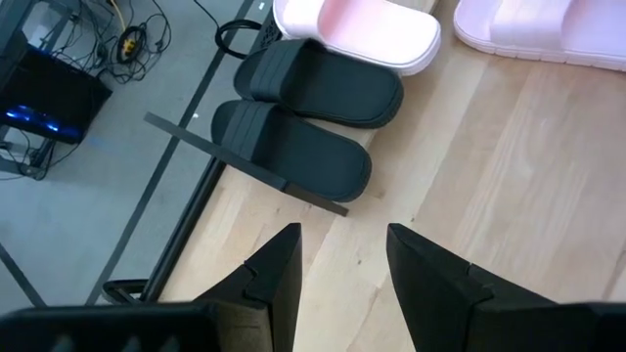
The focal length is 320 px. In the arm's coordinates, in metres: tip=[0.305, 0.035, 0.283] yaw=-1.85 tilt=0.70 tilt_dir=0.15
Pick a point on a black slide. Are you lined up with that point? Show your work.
Black slide: at (342, 91)
Where the gripper would land, going straight down: (406, 258)
Gap right in the image ≈ -0.054 m
Gap up in the image ≈ 0.197 m
Image right, in the arm's axes = (cos(yaw), sin(yaw)) = (cos(-1.85), sin(-1.85)) = (-0.276, -0.961)
Image up, in the arm's axes = (-sin(yaw), cos(yaw)) = (0.961, -0.276)
Move = gap right * image right + gap up * image up = -0.054 * (-0.276, -0.961) + 0.197 * (0.961, -0.276) = (0.204, -0.002) m
New position = tip + move = (0.305, 0.035) + (0.204, -0.002) = (0.509, 0.033) m
Distance to move = sqrt(0.204^2 + (-0.002)^2) = 0.204 m
Lined up (within 0.02 m)? 0.204 >= 0.02, so no
